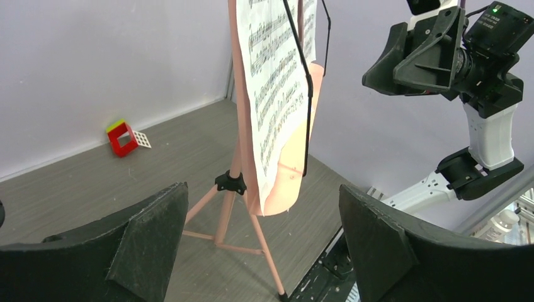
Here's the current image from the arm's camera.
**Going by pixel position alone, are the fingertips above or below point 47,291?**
Above

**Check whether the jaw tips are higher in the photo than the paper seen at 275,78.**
No

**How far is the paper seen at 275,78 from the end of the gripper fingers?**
Around 13.0 cm

